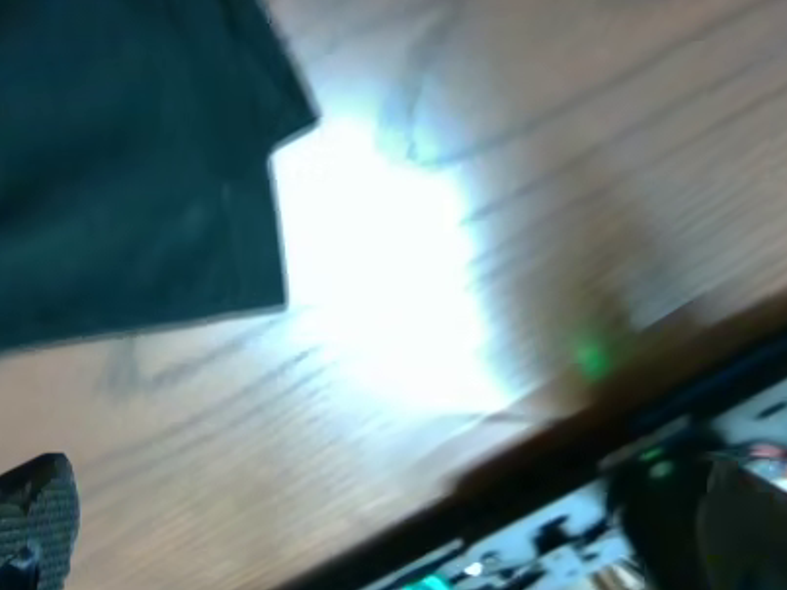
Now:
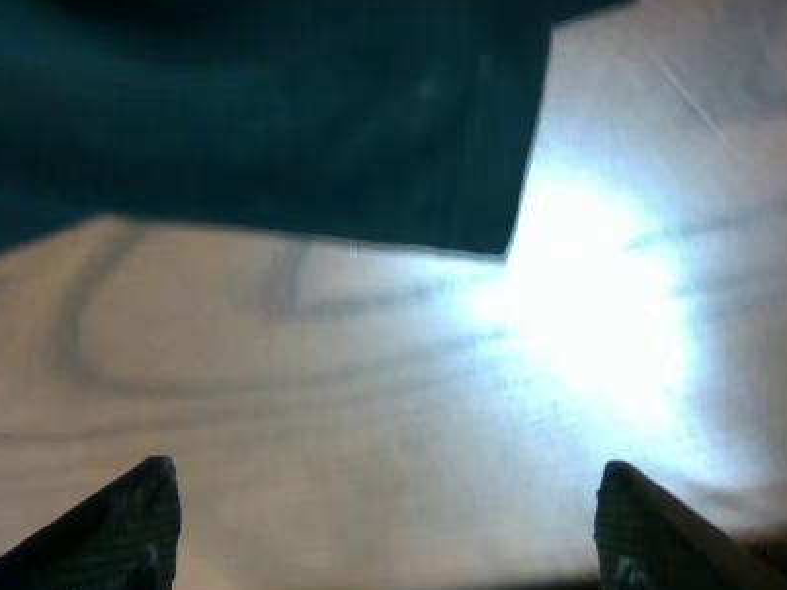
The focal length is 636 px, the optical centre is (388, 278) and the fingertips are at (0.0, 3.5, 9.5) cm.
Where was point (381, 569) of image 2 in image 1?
[272, 558]
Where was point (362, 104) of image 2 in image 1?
[146, 233]
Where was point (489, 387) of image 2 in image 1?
[309, 394]
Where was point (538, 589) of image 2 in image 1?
[396, 525]
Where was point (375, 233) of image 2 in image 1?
[183, 313]
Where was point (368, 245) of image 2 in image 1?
[182, 324]
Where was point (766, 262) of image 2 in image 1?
[500, 240]
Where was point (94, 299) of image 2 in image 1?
out of view
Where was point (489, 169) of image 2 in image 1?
[255, 251]
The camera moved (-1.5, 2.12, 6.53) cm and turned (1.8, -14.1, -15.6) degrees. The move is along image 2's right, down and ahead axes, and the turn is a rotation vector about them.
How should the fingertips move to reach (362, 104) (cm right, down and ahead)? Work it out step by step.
In image 1: (146, 233)
Lens distortion: small
Without the rotation = (146, 233) rotated by (-1.8, 14.1, 15.6) degrees = (328, 216)
Parallax in y = 216 - 104 = 112 px
Pixels from centre = 216 - 278 = -62 px
Depth = (focal length * move down - pixels from centre * move ahead) / parallax = (636 * 2.12 - (-62) * 6.53) / 112 = (1348.32 - (-404.86)) / 112 = 1753.18 / 112 = 15.7 cm
Right of the camera = (x - centre x) * depth / focal length = (362 - 388) * 15.7 / 636 = -0.6 cm
Down from the camera = (y - centre y) * depth / focal length = (104 - 278) * 15.7 / 636 = -4.3 cm
From the fingertips = (right, down, depth) - fingertips = (-0.6, -4.3, 15.7) - (0.0, 3.5, 9.5) = (-0.6, -7.8, 6.2) cm
Between the fingers? no
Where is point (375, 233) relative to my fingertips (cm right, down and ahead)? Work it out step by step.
In image 1: (183, 313)
Lens distortion: small
Without the rotation = (183, 313) rotated by (-1.8, 14.1, 15.6) degrees = (340, 298)
Parallax in y = 298 - 233 = 65 px
Pixels from centre = 298 - 278 = 20 px
Depth = (focal length * move down - pixels from centre * move ahead) / parallax = (636 * 2.12 - 20 * 6.53) / 65 = (1348.32 - 130.6) / 65 = 1217.72 / 65 = 18.7 cm
Right of the camera = (x - centre x) * depth / focal length = (375 - 388) * 18.7 / 636 = -0.4 cm
Down from the camera = (y - centre y) * depth / focal length = (233 - 278) * 18.7 / 636 = -1.3 cm
From the fingertips = (right, down, depth) - fingertips = (-0.4, -1.3, 18.7) - (0.0, 3.5, 9.5) = (-0.4, -4.8, 9.2) cm
Between the fingers? no
